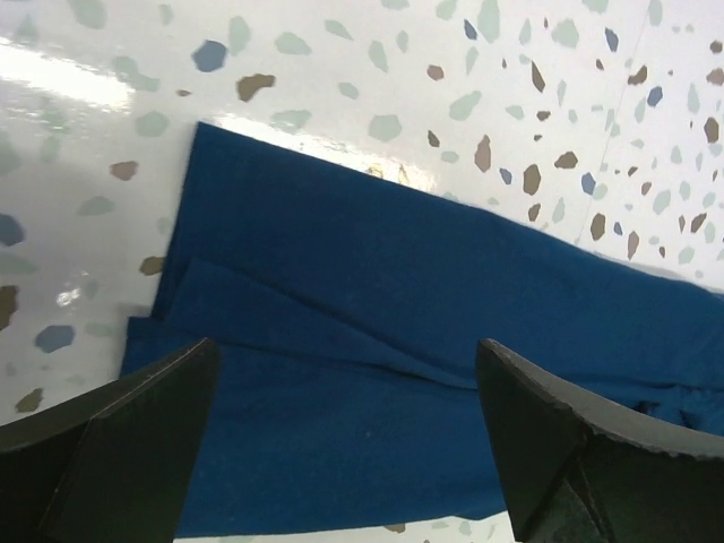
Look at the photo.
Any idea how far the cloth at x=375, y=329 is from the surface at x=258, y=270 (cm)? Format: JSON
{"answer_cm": 7.5}
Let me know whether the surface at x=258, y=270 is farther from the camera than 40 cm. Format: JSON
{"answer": false}
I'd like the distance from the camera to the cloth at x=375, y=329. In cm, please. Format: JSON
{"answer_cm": 25.4}
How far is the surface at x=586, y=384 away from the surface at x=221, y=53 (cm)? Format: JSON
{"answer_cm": 31.4}
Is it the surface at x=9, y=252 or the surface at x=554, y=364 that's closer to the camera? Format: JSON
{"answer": "surface at x=9, y=252"}
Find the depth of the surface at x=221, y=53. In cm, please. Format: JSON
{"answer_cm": 19.9}
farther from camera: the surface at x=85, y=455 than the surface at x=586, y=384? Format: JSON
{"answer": false}
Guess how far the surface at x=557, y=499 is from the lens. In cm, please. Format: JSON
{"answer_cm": 8.6}
